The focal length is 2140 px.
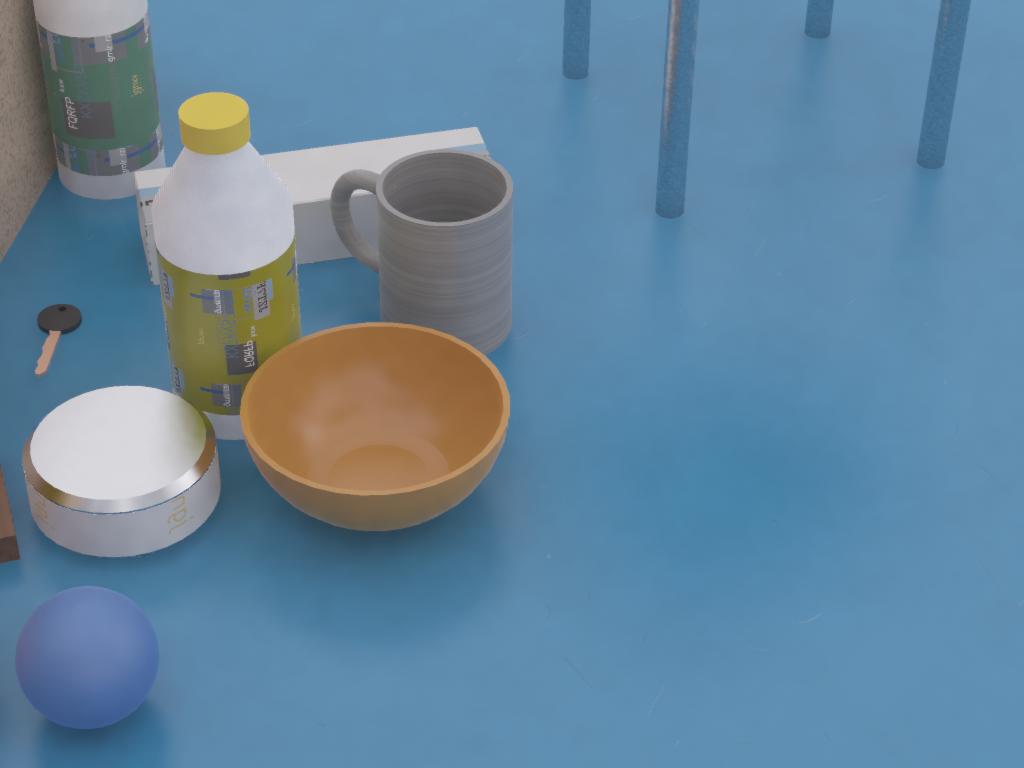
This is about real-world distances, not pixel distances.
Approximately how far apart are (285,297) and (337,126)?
26.6cm

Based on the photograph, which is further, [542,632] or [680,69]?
[680,69]

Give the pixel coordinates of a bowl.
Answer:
[375, 423]

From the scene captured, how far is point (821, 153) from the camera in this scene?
1.19m

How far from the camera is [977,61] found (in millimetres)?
1272

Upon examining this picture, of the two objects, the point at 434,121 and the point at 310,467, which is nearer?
the point at 310,467

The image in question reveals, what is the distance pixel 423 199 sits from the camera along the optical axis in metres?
1.06

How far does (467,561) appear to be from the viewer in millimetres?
938

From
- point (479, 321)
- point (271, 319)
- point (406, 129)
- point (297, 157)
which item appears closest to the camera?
point (271, 319)

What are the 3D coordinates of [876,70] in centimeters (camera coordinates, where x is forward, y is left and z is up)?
(126.2, -21.5, 18.5)

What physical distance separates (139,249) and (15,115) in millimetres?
93

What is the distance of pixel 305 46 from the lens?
4.192 ft

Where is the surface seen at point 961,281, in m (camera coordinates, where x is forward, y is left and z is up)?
(1.101, -0.231, 0.053)

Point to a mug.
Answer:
(437, 257)

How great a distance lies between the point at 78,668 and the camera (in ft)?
2.71

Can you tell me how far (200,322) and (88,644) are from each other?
0.18 m

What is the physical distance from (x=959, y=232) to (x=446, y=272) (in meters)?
0.30

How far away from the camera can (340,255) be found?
1109mm

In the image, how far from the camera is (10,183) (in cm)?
110.8
